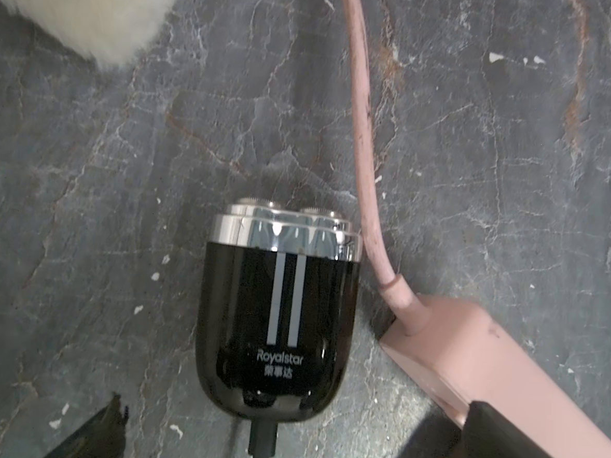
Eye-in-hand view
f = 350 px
1. what sideways move puts the gripper in line with the black shaver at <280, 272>?
For the black shaver: 0.4 cm to the left.
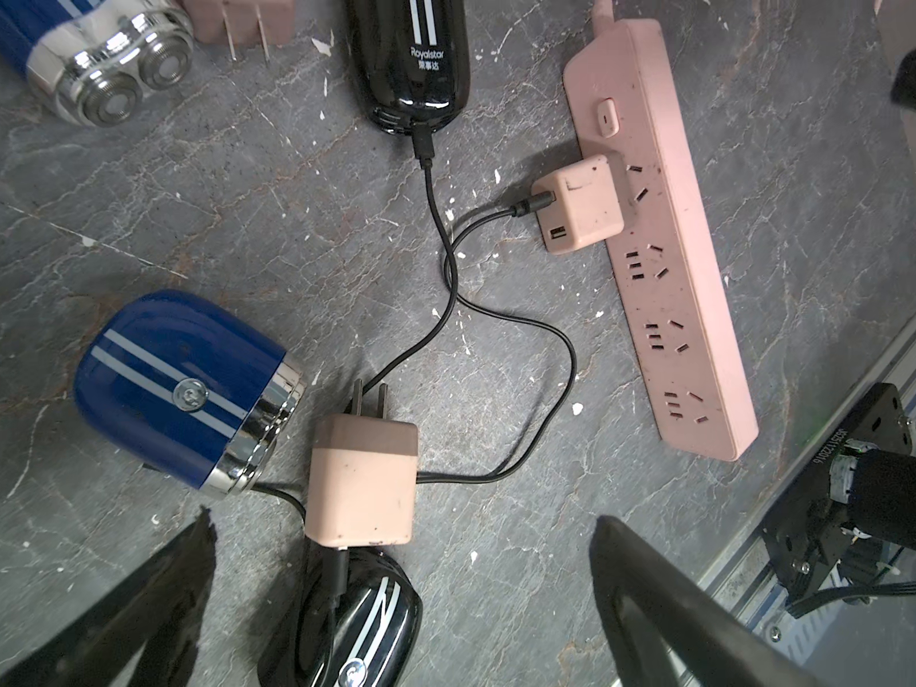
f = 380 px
2. what sideways move puts the gripper in line with the black shaver at <410, 46>?
For the black shaver at <410, 46>: 0.4 cm to the right.
